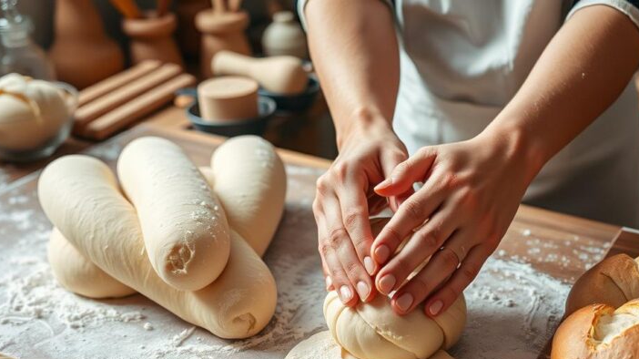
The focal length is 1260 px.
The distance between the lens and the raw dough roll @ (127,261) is 1.3 meters.
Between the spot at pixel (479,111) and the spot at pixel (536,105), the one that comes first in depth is the spot at pixel (536,105).
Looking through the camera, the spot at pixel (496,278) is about 1.4 meters away.
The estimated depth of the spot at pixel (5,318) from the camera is 1.3 meters.
